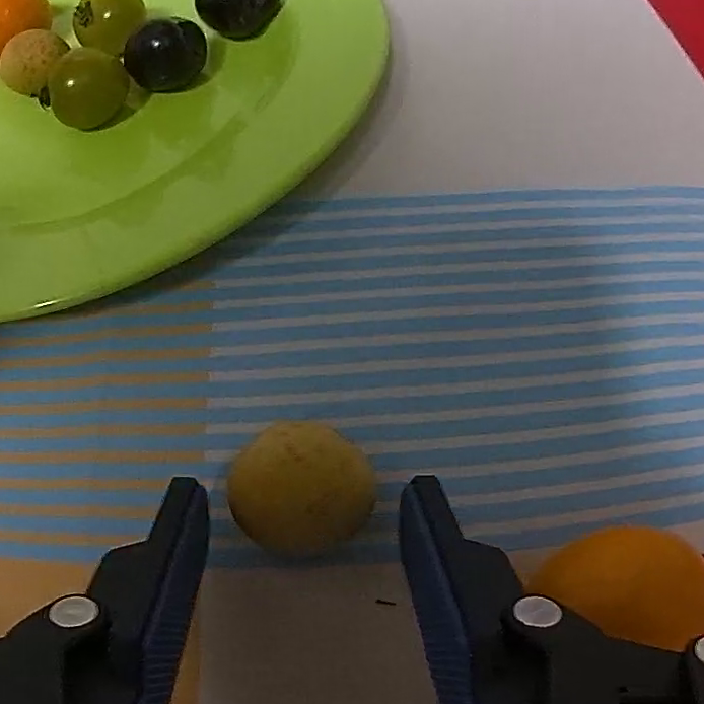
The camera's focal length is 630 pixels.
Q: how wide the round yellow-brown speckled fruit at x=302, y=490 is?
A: ~0.026 meters
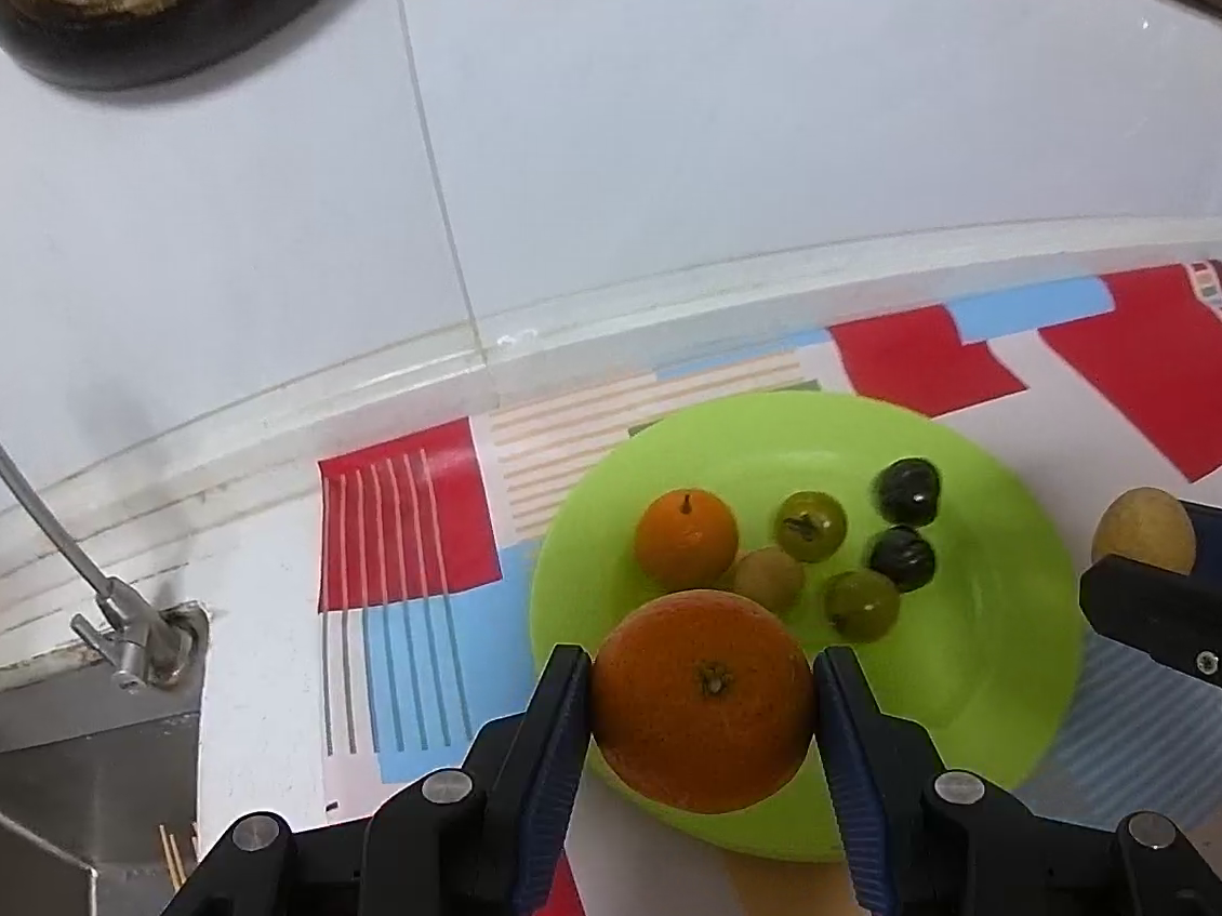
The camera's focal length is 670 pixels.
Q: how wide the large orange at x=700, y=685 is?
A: ~0.036 meters
